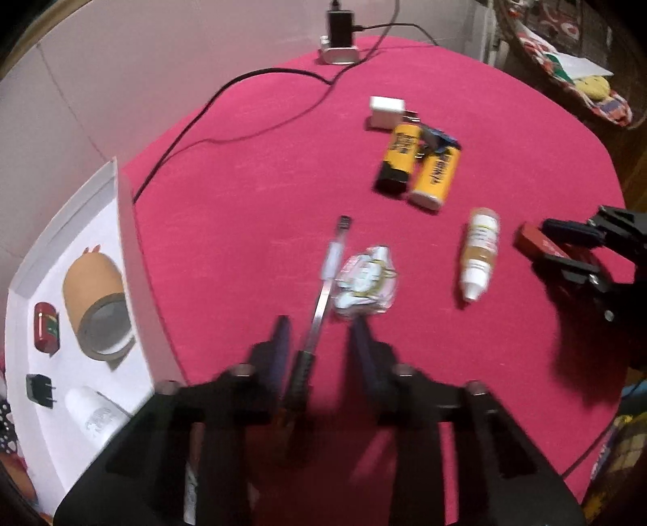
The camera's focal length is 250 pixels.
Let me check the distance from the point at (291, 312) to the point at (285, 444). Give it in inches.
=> 2.8 inches
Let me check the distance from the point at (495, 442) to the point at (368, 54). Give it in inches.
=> 18.6 inches
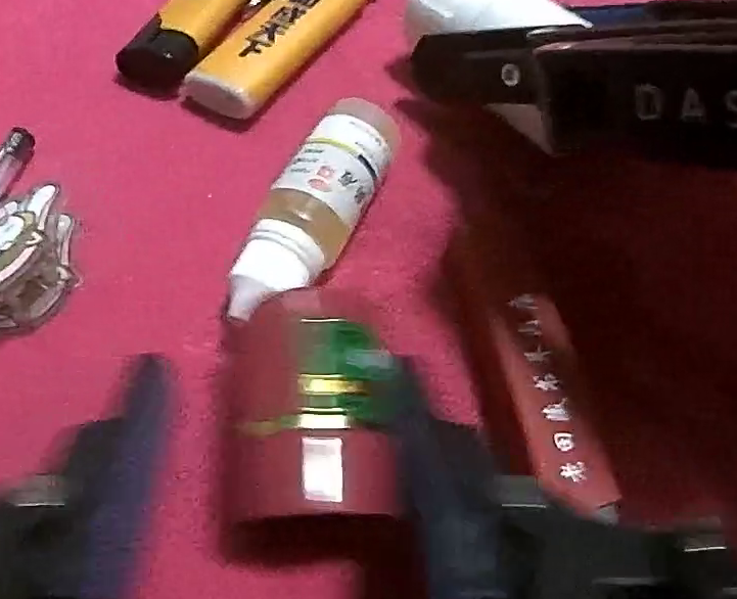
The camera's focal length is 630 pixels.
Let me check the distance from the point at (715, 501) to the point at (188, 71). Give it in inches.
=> 7.0 inches
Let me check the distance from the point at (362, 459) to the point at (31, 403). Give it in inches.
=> 2.9 inches
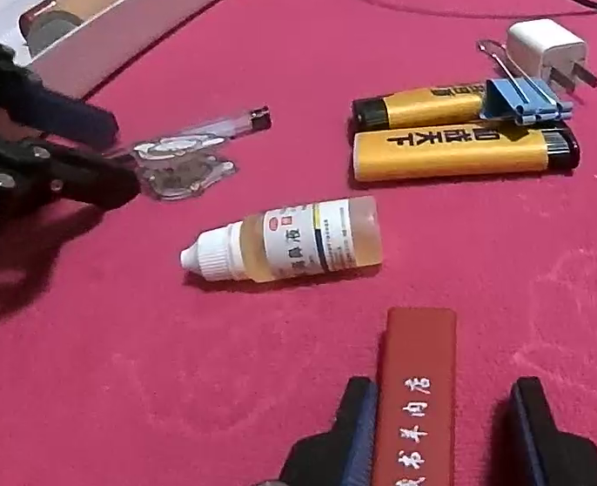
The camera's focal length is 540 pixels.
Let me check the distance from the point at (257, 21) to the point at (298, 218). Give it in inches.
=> 8.7 inches
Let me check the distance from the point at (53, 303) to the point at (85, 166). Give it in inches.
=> 2.0 inches
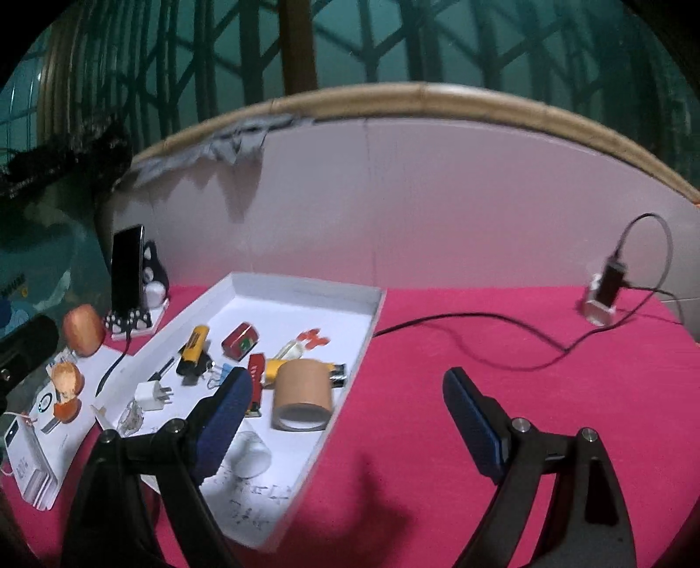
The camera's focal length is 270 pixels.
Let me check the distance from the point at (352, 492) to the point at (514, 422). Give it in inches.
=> 6.2 inches
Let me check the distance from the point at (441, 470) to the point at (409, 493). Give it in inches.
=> 1.3 inches
